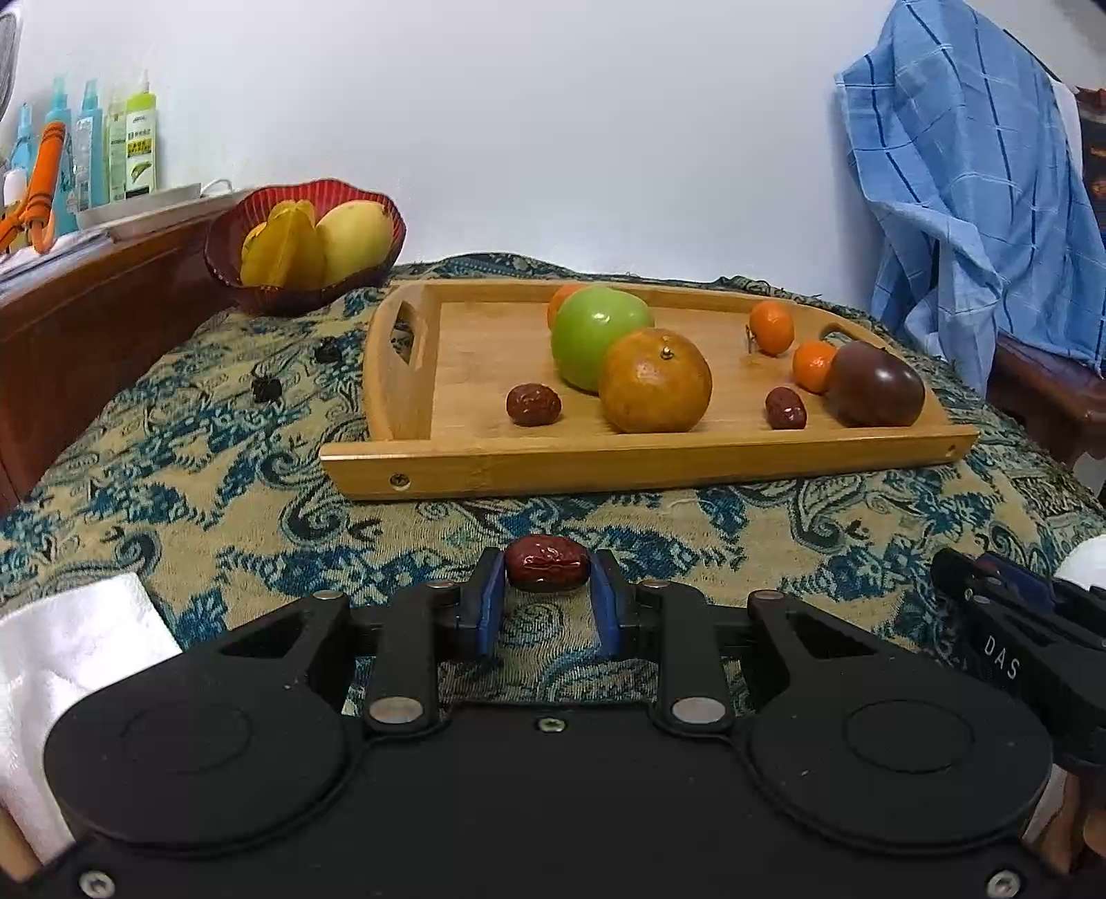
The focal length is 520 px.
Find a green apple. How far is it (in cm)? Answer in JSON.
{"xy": [598, 336], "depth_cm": 26.8}
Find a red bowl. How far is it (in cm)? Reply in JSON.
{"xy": [229, 267], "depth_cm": 43.1}
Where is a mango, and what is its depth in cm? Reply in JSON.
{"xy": [353, 239], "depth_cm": 43.9}
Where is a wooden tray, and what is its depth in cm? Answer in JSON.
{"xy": [650, 460], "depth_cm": 22.0}
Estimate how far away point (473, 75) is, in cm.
58.0
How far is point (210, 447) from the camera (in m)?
0.243
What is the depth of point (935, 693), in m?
0.052
